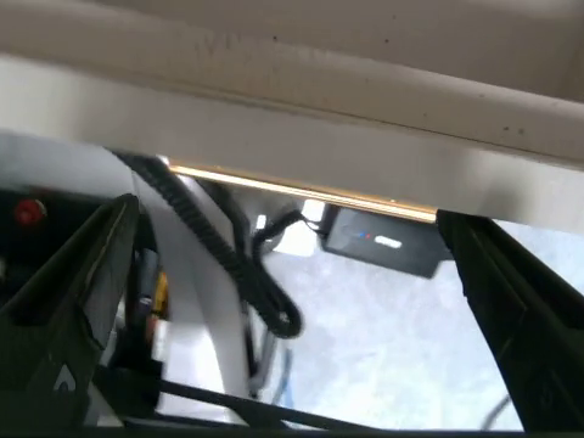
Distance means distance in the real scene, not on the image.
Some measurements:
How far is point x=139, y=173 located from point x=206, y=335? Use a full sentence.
The vector from point x=139, y=173 to point x=206, y=335 has a length of 226 mm.
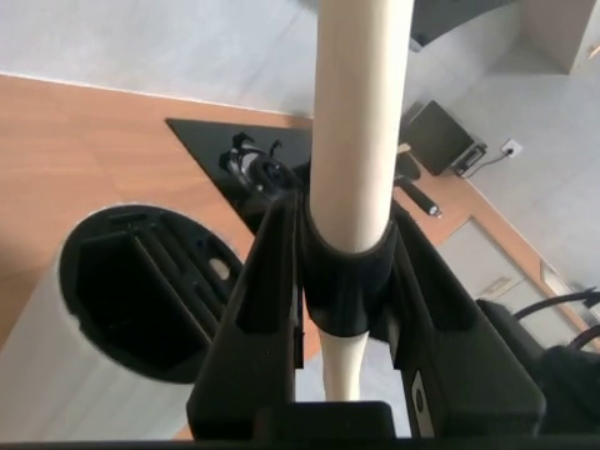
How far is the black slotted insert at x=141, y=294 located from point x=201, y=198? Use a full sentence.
The vector from the black slotted insert at x=141, y=294 to point x=201, y=198 has a length of 470 mm.
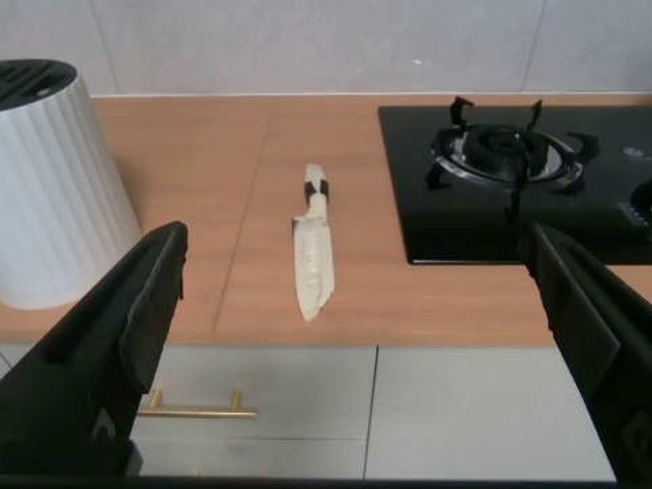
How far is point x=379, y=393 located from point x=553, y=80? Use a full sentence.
The vector from point x=379, y=393 to point x=553, y=80 has a length of 727 mm.
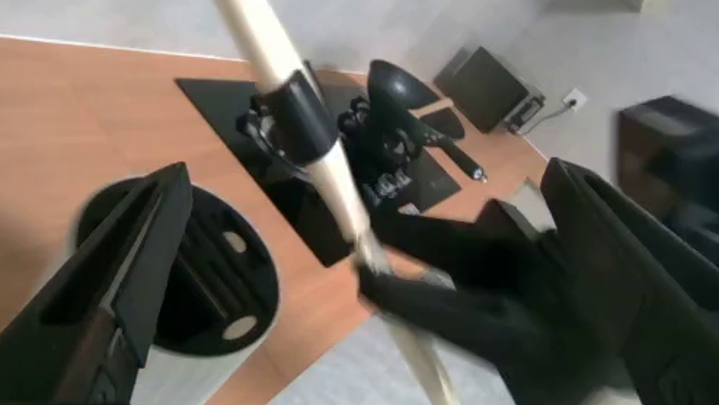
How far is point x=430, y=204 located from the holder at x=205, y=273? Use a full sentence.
The vector from point x=430, y=204 to the holder at x=205, y=273 has a length of 843 mm.
